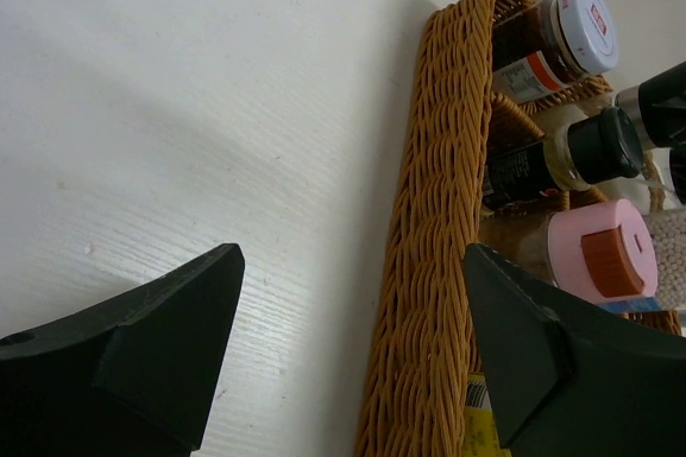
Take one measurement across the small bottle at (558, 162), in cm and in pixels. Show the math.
Real size: about 3.4 cm
Edge pixels: (550, 134), (566, 190)
Apparent size = sqrt((566 - 550)^2 + (190 - 134)^2) = 58 px
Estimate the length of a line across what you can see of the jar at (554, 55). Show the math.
Real size: about 5.7 cm
Edge pixels: (534, 6), (567, 86)
Apparent size = sqrt((567 - 534)^2 + (86 - 6)^2) = 87 px
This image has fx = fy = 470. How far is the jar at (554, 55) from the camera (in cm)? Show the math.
Distance = focal length * real size / apparent size = 470 * 5.7 / 87 = 30.8 cm
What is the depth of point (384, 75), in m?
0.304
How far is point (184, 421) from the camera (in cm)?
10.3
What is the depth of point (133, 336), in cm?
8.1
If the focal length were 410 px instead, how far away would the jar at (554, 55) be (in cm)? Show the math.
Distance = focal length * real size / apparent size = 410 * 5.7 / 87 = 26.9 cm
